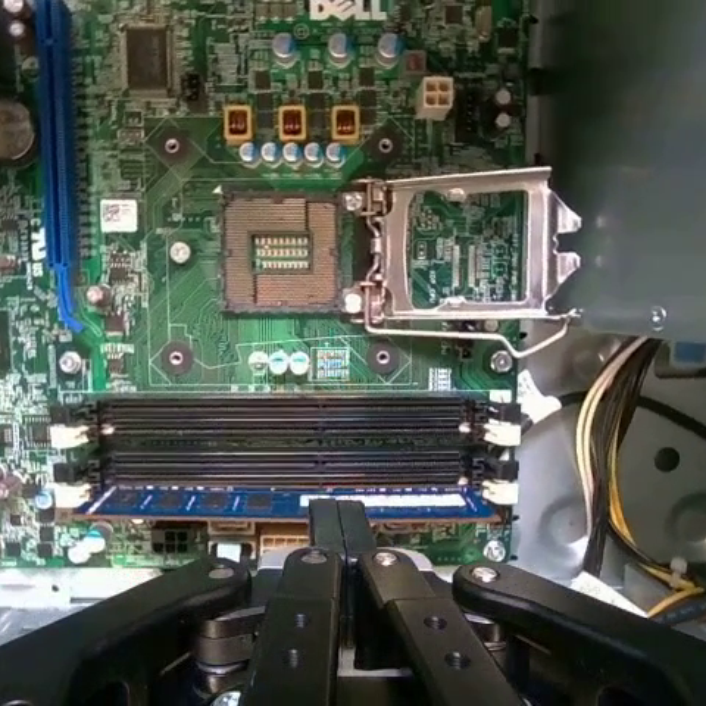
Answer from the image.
Shifting my gaze from the white end clips seen at (71,496) to the ram seen at (193,502) in this shot, do my eyes move right or left? Right.
If someone who confuses left with right were asked to point at the object on the left here, which would they point at, the white end clips seen at (71,496) or the ram seen at (193,502)? The ram.
Trimming the image upward from its lower edge, which of the ram seen at (193,502) or the bare processor socket seen at (281,250) is the last to be trimmed off? The bare processor socket.
Scanning the photo from top to bottom, which of the white end clips seen at (71,496) or the bare processor socket seen at (281,250) would you reach last? The white end clips.
